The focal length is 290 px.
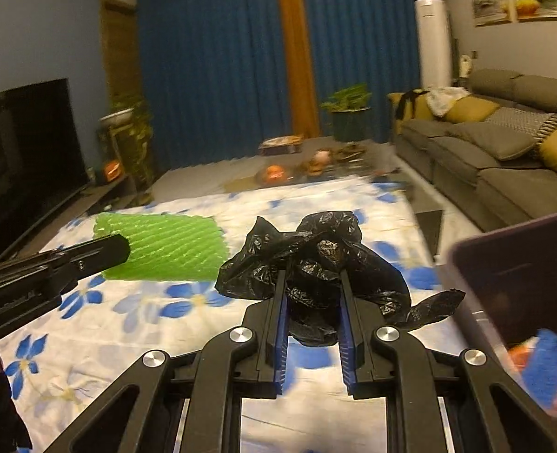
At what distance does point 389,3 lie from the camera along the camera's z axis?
7.604ft

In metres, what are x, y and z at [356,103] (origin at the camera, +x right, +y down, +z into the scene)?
(0.370, -0.602, 1.273)

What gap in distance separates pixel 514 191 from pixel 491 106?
1188 millimetres

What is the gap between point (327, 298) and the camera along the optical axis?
11.1 cm

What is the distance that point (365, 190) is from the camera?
1.699ft

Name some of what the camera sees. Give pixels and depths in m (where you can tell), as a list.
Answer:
- crumpled black plastic bag (318, 260): 0.113 m
- television (11, 153)

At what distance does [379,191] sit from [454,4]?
328.5 centimetres

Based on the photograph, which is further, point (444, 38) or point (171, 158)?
point (171, 158)

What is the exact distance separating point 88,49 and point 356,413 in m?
2.93

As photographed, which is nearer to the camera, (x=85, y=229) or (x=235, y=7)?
(x=85, y=229)

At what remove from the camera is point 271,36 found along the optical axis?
2627 millimetres

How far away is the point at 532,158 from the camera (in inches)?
44.75

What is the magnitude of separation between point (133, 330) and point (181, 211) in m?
0.32

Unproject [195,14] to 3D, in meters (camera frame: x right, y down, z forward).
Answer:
(-1.012, -2.339, 2.499)

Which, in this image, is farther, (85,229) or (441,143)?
(441,143)

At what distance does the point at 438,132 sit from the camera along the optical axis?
69.71 inches

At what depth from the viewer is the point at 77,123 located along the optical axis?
1774 millimetres

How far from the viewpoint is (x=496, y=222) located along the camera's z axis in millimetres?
1098
